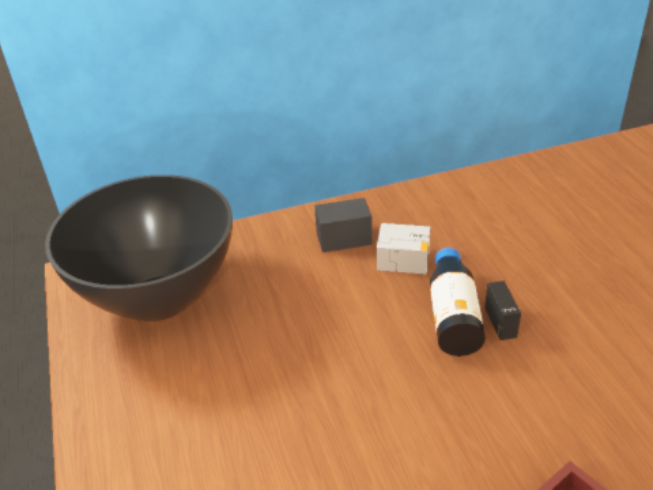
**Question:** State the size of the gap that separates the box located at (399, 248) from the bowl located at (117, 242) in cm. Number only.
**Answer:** 17.4

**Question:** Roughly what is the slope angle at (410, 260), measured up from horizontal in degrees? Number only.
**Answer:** 90

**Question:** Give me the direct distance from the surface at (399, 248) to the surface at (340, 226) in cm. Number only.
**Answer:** 8.3

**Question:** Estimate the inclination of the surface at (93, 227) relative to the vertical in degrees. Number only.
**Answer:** 23

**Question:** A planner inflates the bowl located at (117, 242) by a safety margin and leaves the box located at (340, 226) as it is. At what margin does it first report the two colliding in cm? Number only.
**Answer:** 11.7

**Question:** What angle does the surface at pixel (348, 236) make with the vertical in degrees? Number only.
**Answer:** 0

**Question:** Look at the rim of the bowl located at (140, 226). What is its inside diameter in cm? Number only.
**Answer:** 19.2

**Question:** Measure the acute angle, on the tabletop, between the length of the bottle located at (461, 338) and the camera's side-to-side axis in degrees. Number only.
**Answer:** 89

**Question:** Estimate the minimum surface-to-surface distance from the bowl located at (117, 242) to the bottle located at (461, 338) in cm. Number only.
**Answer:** 23.1

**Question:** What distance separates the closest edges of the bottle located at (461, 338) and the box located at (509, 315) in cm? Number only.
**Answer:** 1.2

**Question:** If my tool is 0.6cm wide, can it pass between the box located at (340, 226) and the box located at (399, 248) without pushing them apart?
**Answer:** yes

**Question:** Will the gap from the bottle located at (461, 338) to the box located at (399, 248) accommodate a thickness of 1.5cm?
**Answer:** no

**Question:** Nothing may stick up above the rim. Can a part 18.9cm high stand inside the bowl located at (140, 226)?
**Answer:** no

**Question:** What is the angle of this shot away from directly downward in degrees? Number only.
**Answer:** 51

